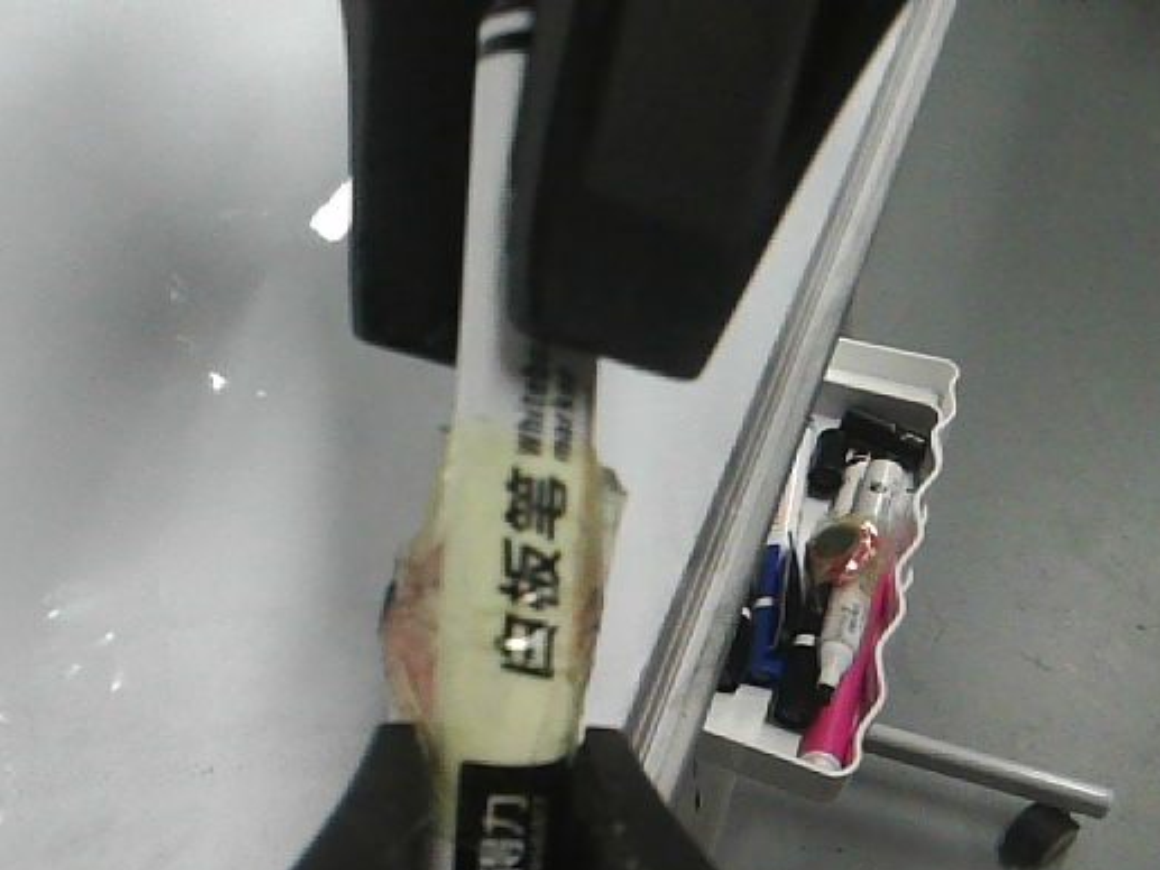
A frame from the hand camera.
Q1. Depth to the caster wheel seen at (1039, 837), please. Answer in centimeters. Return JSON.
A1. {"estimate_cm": 104.1}

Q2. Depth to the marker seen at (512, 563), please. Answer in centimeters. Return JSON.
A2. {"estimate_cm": 10.9}

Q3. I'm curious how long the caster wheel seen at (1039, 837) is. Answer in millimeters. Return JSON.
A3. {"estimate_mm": 73}

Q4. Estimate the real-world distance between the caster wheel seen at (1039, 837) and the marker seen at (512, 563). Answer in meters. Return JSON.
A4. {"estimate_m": 1.103}

